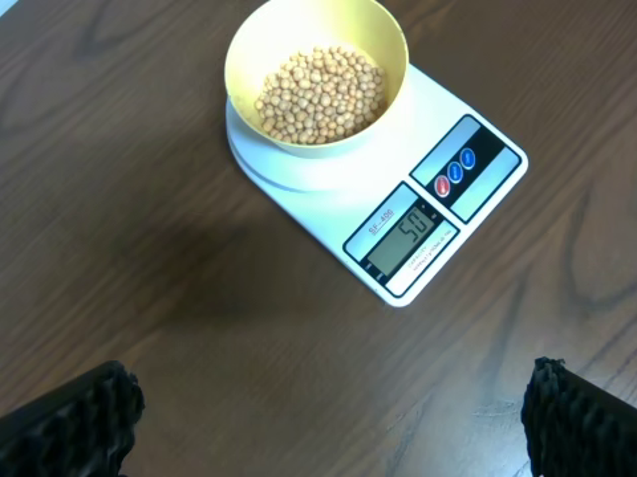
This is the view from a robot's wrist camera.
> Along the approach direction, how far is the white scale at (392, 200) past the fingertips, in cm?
22 cm
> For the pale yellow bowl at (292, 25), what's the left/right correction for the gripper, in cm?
3 cm to the left
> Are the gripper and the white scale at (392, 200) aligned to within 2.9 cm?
No
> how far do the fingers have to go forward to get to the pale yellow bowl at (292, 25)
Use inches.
11 in
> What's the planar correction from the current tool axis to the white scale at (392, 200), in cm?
4 cm to the right and 4 cm down
